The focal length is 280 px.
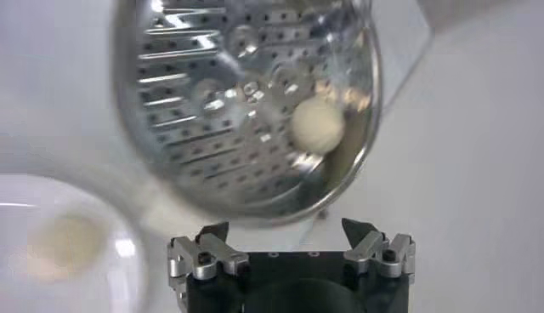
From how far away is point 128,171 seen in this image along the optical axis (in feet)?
1.360

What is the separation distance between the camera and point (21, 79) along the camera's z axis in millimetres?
347

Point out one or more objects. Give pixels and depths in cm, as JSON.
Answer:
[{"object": "steamer", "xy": [171, 128], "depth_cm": 29.8}]

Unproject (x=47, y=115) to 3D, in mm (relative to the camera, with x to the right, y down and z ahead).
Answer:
(-297, -61, 362)

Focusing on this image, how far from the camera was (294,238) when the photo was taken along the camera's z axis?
0.570m

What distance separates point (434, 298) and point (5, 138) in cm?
58.7

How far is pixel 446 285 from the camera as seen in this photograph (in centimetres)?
37.1

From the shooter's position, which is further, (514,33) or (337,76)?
(514,33)

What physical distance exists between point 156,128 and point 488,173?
47.6cm

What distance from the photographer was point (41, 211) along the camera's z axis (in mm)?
359

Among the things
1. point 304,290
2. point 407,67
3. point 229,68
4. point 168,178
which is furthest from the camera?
point 407,67

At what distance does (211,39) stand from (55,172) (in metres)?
0.275

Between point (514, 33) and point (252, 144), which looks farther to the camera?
point (514, 33)

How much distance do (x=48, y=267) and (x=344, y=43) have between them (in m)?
0.495

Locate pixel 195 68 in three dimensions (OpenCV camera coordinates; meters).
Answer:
(-0.085, -0.101, 0.305)

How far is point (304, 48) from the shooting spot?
0.369m

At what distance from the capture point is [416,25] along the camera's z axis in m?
0.696

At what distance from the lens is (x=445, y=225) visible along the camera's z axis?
1.375ft
